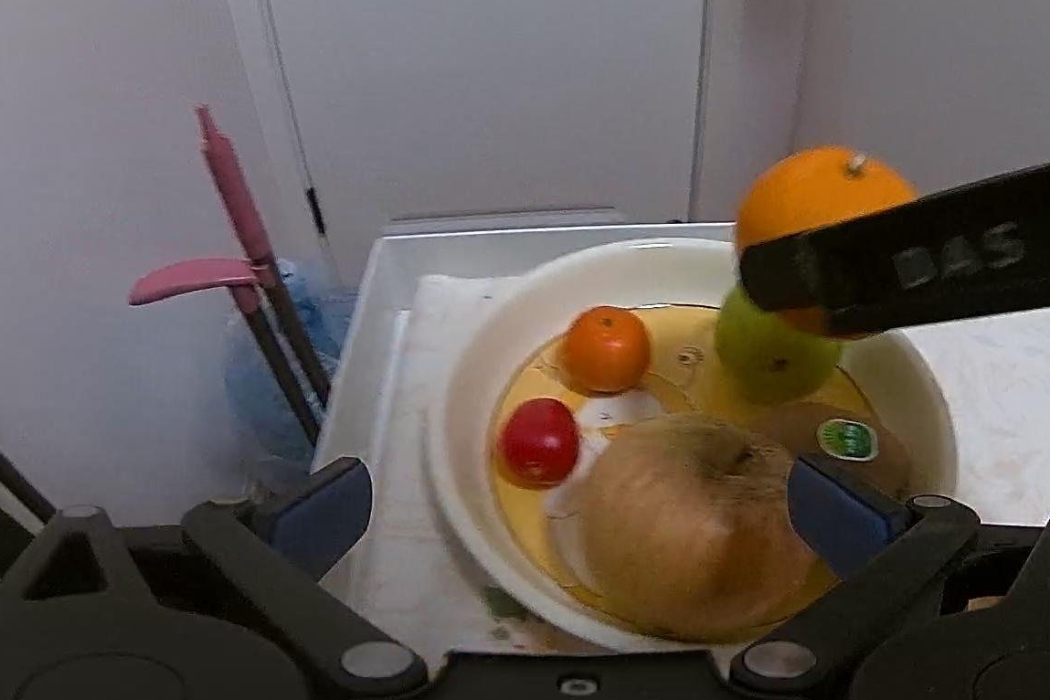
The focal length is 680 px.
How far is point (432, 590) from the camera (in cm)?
21.7
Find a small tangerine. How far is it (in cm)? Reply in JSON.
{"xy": [605, 348], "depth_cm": 27.2}
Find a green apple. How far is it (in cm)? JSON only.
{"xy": [772, 357], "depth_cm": 25.4}
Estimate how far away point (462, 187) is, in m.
1.29
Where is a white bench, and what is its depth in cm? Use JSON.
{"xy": [1037, 380], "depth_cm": 29.1}
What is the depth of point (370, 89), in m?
1.14
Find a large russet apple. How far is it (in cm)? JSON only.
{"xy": [694, 531], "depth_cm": 16.8}
